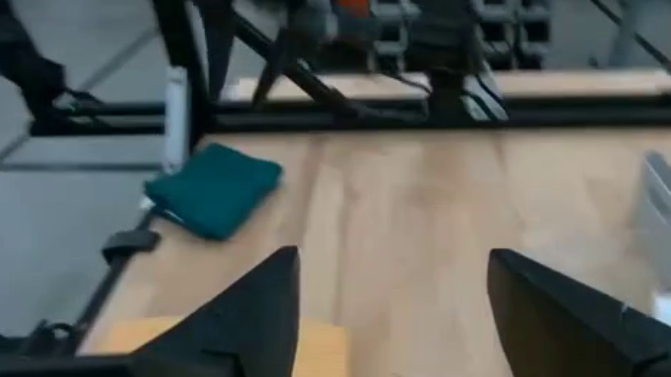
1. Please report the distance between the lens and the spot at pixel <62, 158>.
The camera is 223.4 centimetres from the spot at pixel <62, 158>.
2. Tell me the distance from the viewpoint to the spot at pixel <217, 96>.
Approximately 37.1 centimetres.
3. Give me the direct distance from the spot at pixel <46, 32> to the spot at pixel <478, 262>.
Around 383.9 centimetres, point to point.
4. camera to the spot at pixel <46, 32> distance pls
Estimated at 339.0 centimetres.
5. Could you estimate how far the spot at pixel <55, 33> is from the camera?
335.9 centimetres from the camera.
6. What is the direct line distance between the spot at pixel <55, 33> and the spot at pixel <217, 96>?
Best guess: 367.3 centimetres.
